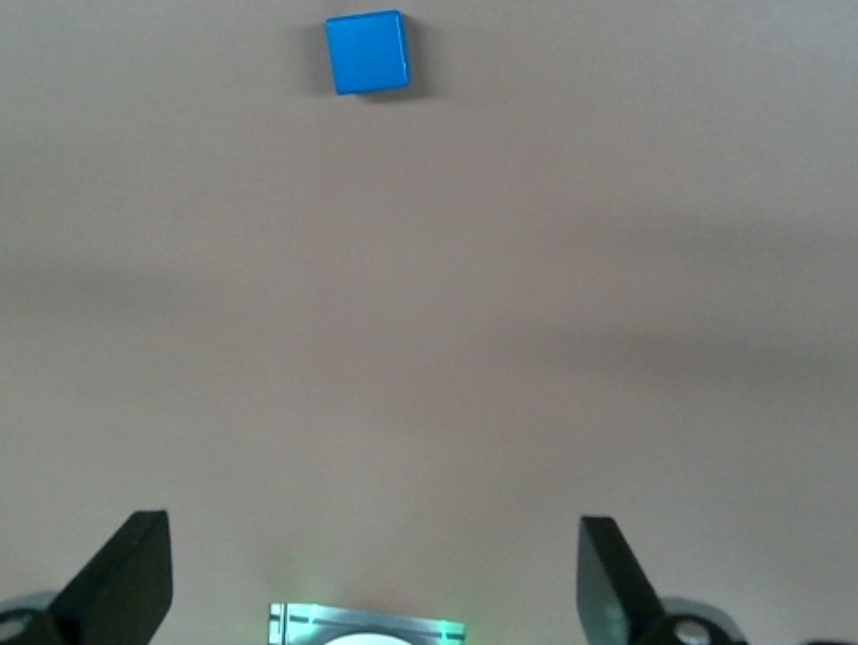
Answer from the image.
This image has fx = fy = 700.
Distance, please: fingertips to the small plain blue cube. (in inches) Just the number.
14.5

